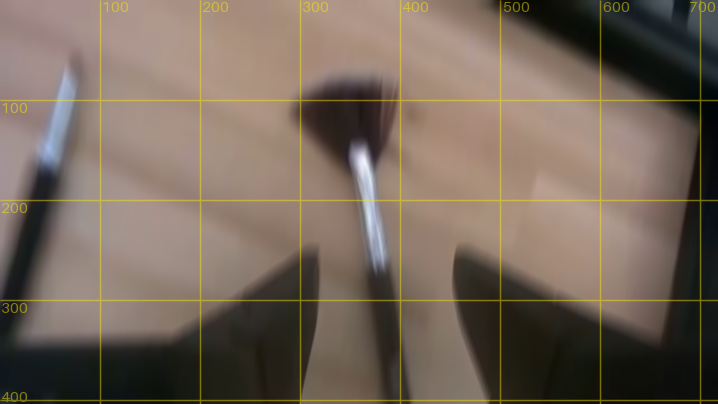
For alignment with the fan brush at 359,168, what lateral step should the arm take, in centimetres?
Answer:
Left by 0.9 cm
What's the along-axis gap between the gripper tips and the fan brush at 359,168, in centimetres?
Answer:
2.7 cm
